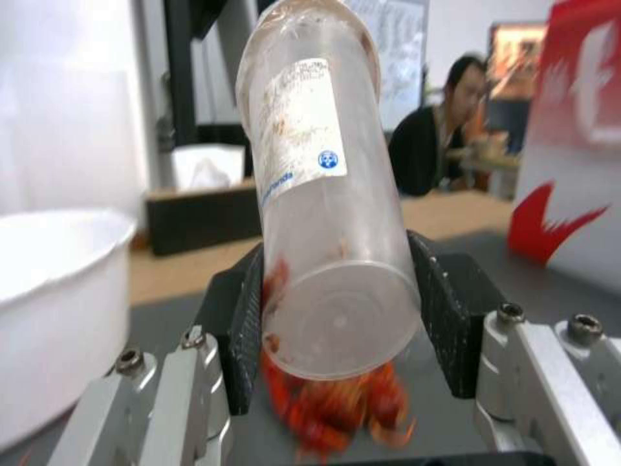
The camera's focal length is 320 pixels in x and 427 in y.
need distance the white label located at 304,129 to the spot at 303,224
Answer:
About 0.03 m apart.
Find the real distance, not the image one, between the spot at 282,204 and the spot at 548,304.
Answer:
They're about 0.43 m apart.
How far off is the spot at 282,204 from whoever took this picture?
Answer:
0.11 m or so.
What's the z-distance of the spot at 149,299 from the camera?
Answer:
0.41 m, roughly.
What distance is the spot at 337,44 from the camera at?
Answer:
Maybe 0.13 m.
